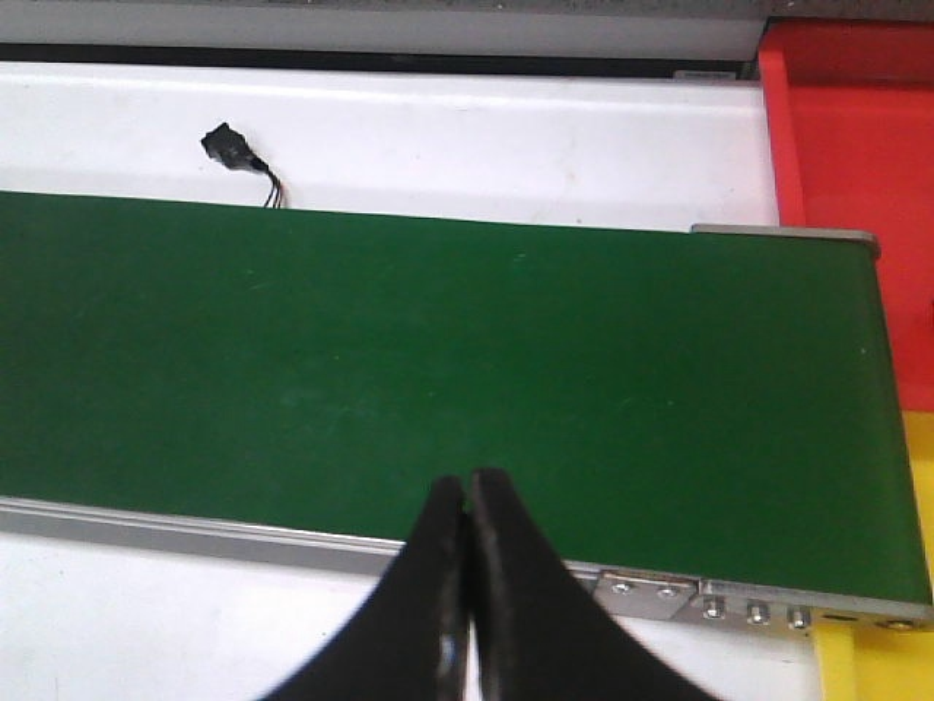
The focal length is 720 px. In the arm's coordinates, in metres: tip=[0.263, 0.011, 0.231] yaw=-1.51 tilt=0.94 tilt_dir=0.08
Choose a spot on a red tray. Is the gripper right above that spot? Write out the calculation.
Red tray: pixel (848, 83)
Spot straight below the gripper: (494, 674)
Gap right in the image ≈ 0.223 m
Gap up in the image ≈ 0.327 m
Image right, in the arm's axes = (cos(yaw), sin(yaw)) = (cos(-1.51), sin(-1.51)) = (0.061, -0.998)
Image up, in the arm's axes = (-sin(yaw), cos(yaw)) = (0.998, 0.061)
Move = gap right × image right + gap up × image up = 0.223 × (0.061, -0.998) + 0.327 × (0.998, 0.061) = (0.340, -0.203) m
New position = tip + move = (0.263, 0.011) + (0.340, -0.203) = (0.603, -0.192) m
Length of the move = √(0.340² + (-0.203)²) = 0.396 m
Lined up (within 0.02 m)? 0.396 ≥ 0.02, so no
